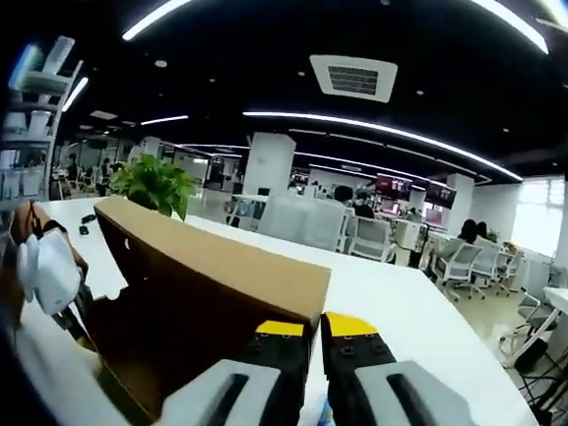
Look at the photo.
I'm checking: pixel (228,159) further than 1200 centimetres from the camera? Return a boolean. False
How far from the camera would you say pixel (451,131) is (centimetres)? Roughly 255.2 centimetres
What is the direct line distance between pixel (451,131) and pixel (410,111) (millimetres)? Roughly 927 millimetres
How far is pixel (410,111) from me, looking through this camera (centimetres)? Roughly 256.0 centimetres
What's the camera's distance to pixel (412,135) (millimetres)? Roughly 3221 millimetres
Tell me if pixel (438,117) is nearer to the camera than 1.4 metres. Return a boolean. False
